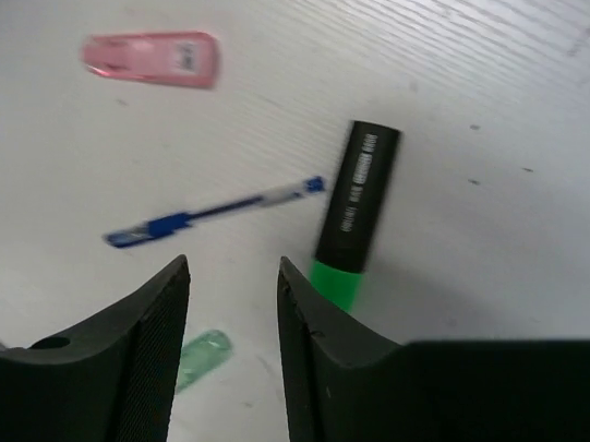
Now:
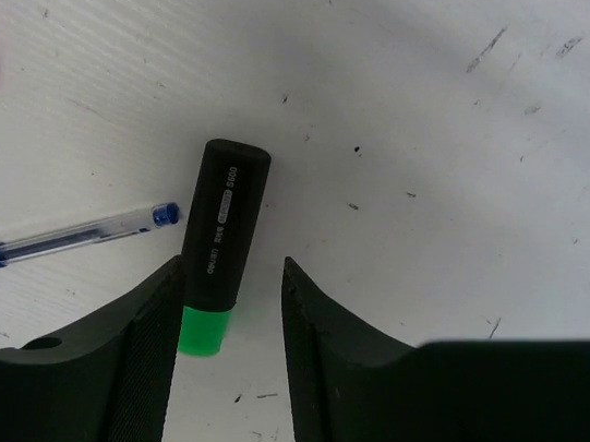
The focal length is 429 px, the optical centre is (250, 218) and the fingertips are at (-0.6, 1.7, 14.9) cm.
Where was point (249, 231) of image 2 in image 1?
[380, 196]
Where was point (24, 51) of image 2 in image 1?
[238, 64]
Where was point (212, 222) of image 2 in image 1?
[348, 184]
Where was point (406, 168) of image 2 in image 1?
[519, 144]
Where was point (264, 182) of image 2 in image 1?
[395, 152]
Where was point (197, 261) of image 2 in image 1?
[330, 220]
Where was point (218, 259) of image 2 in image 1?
[356, 217]
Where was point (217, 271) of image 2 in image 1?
[354, 229]
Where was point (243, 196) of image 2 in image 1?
[378, 163]
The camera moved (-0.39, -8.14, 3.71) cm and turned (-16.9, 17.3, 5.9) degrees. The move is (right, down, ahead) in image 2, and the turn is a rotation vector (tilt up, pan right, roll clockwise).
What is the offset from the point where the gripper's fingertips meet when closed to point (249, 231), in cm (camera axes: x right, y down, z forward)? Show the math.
Match in image 1: (380, 196)
Lens distortion: small
With the camera's turn undone = (380, 196) rotated by (16.9, -17.3, -5.9) degrees = (240, 59)
Parallax in y = 59 - 231 = -172 px
Pixels from centre = 59 - 218 = -159 px
Depth = (focal length * move down - pixels from centre * move ahead) / parallax = (429 * (-8.14) - (-159) * 3.71) / (-172) = (-3492.06 - (-589.89)) / (-172) = -2902.17 / (-172) = 16.9 cm
Right of the camera = (x - centre x) * depth / focal length = (249 - 250) * 16.9 / 429 = 0.0 cm
Down from the camera = (y - centre y) * depth / focal length = (231 - 218) * 16.9 / 429 = 0.5 cm
Offset = (right, down, depth) - fingertips = (0.0, 0.5, 16.9) - (-0.6, 1.7, 14.9) = (0.6, -1.2, 2.0) cm
If I closed now, would that point be between the fingertips? no
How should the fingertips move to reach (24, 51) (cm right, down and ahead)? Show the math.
Match in image 1: (238, 64)
Lens distortion: small
With the camera's turn undone = (238, 64) rotated by (16.9, -17.3, -5.9) degrees = (59, -110)
Parallax in y = -110 - 51 = -161 px
Pixels from centre = -110 - 218 = -328 px
Depth = (focal length * move down - pixels from centre * move ahead) / parallax = (429 * (-8.14) - (-328) * 3.71) / (-161) = (-3492.06 - (-1216.88)) / (-161) = -2275.18 / (-161) = 14.1 cm
Right of the camera = (x - centre x) * depth / focal length = (24 - 250) * 14.1 / 429 = -7.4 cm
Down from the camera = (y - centre y) * depth / focal length = (51 - 218) * 14.1 / 429 = -5.5 cm
Offset = (right, down, depth) - fingertips = (-7.4, -5.5, 14.1) - (-0.6, 1.7, 14.9) = (-6.8, -7.2, -0.8) cm
If I closed now, would that point be between the fingertips? no
